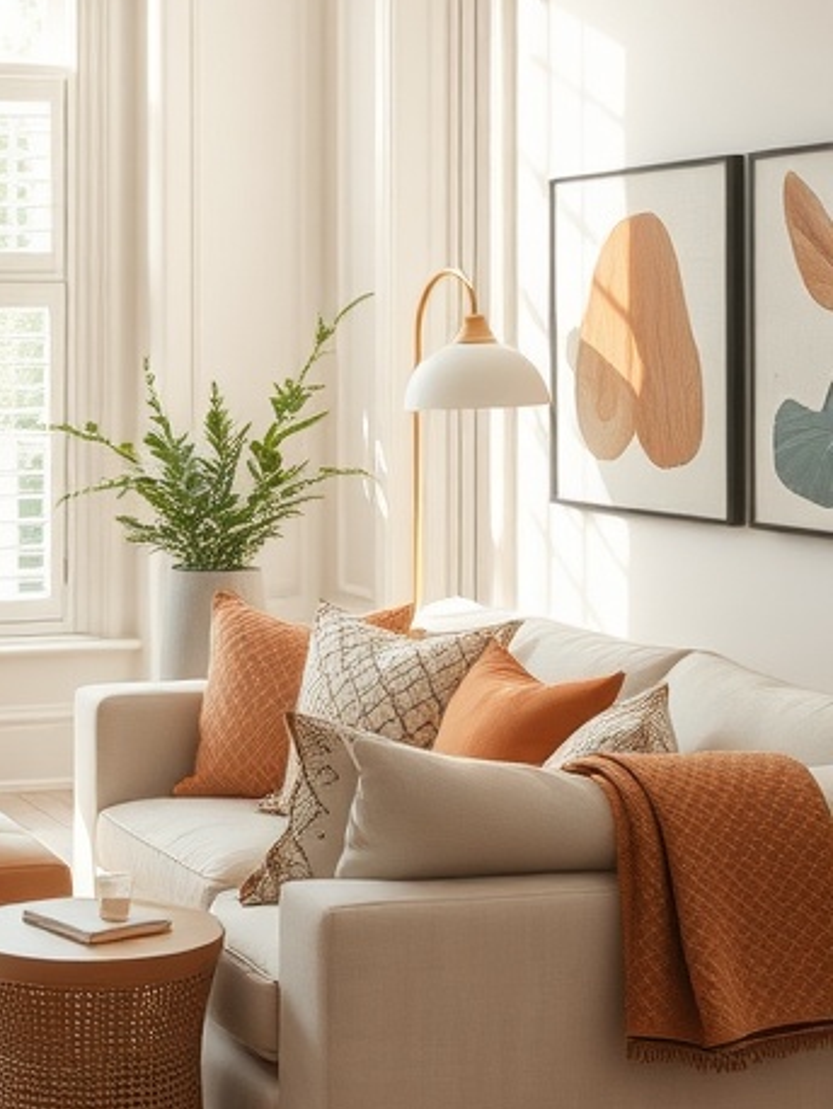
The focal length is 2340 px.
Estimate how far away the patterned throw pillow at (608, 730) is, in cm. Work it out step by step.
Opposite edges: (545, 764), (677, 744)
Actual size ≈ 20.2 cm
Size in the image = √((677 - 545)² + (764 - 744)²) = 134 px
Depth = focal length × actual size / size in the image = 2340 × 20.2 / 134 = 352.7 cm
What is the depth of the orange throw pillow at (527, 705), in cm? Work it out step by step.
Opposite edges: (465, 675), (610, 709)
Actual size ≈ 23.9 cm
Size in the image = √((610 - 465)² + (709 - 675)²) = 149 px
Depth = focal length × actual size / size in the image = 2340 × 23.9 / 149 = 375.3 cm
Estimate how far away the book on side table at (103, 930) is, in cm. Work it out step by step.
Opposite edges: (23, 922), (171, 922)
Actual size ≈ 21.8 cm
Size in the image = 171 - 23 = 148 px
Depth = focal length × actual size / size in the image = 2340 × 21.8 / 148 = 344.7 cm
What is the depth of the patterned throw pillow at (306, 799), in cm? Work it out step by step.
Opposite edges: (326, 722), (274, 905)
Actual size ≈ 28.4 cm
Size in the image = √((326 - 274)² + (905 - 722)²) = 190 px
Depth = focal length × actual size / size in the image = 2340 × 28.4 / 190 = 349.8 cm
